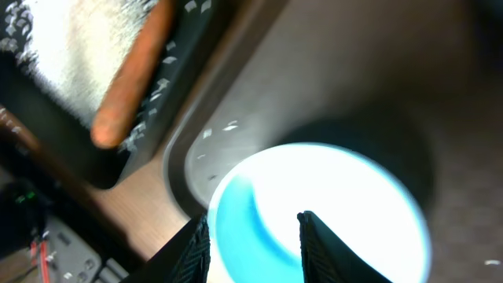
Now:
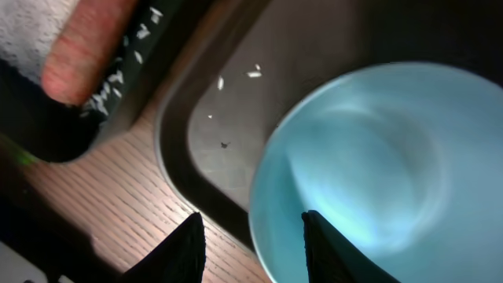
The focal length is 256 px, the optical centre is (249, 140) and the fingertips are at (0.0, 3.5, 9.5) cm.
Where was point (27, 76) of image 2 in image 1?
[84, 126]
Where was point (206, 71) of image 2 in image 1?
[196, 123]
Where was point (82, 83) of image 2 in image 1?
[117, 134]
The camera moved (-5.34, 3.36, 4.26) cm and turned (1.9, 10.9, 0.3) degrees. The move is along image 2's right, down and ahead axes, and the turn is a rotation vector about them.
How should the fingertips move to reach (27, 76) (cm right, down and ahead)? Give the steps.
Match in image 1: (84, 126)
Lens distortion: small
Corrected for the turn = (84, 126) rotated by (-1.9, -10.9, -0.3) degrees = (5, 134)
Parallax in y = 134 - 76 = 58 px
Pixels from centre = 134 - 140 = -6 px
Depth = (focal length · move down - pixels from centre · move ahead) / parallax = (256 · 3.36 - (-6) · 4.26) / 58 = (860.16 - (-25.56)) / 58 = 885.72 / 58 = 15.3 cm
Right of the camera ≈ -13.5 cm
Down from the camera ≈ -3.9 cm
From the fingertips = (right, down, depth) - fingertips = (-13.5, -3.9, 15.3) - (0.0, 3.5, 9.5) = (-13.5, -7.4, 5.8) cm
Is that point where the fingertips would close? no
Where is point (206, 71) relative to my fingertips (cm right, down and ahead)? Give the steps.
Match in image 1: (196, 123)
Lens distortion: small
Corrected for the turn = (196, 123) rotated by (-1.9, -10.9, -0.3) degrees = (143, 131)
Parallax in x = 143 - 206 = -63 px
Pixels from centre = 143 - 249 = -106 px
Depth = (focal length · move right - pixels from centre · move ahead) / parallax = (256 · (-5.34) - (-106) · 4.26) / (-63) = (-1367.04 - (-451.56)) / (-63) = -915.48 / (-63) = 14.5 cm
Right of the camera = (x - centre x) · depth / focal length = (206 - 249) · 14.5 / 256 = -2.4 cm
Down from the camera = (y - centre y) · depth / focal length = (71 - 140) · 14.5 / 256 = -3.9 cm
From the fingertips = (right, down, depth) - fingertips = (-2.4, -3.9, 14.5) - (0.0, 3.5, 9.5) = (-2.4, -7.4, 5.0) cm
Is that point where the fingertips would close? no
